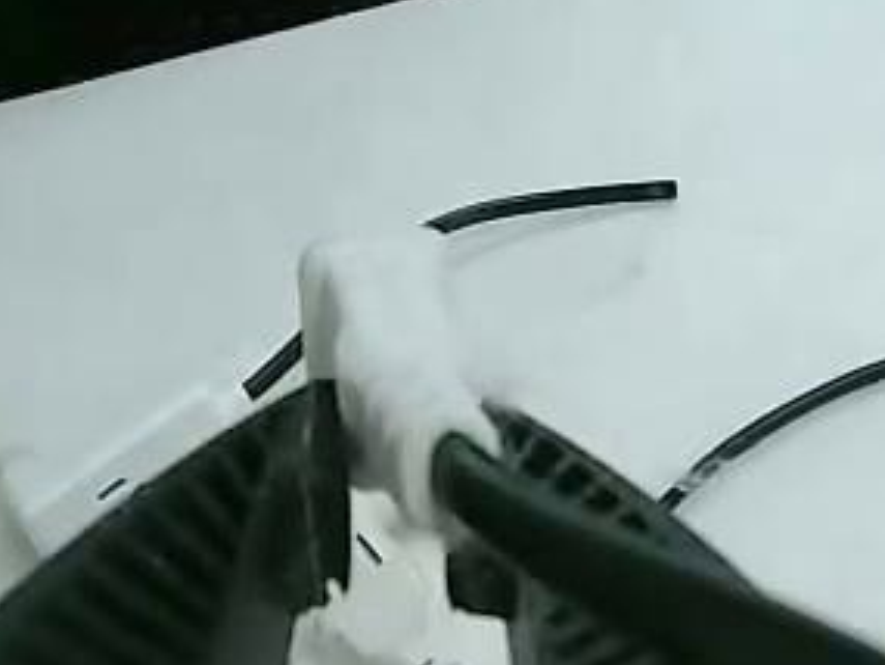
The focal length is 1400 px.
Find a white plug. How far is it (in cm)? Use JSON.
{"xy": [54, 495], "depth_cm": 29.0}
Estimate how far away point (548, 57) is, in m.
0.412
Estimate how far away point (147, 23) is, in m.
0.736
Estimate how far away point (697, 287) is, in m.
0.331
